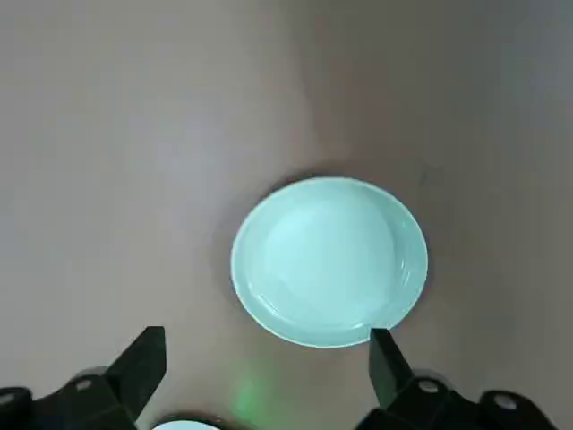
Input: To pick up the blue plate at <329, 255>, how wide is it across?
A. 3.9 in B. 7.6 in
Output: B
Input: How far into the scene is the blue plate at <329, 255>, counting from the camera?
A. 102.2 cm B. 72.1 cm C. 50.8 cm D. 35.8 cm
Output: D
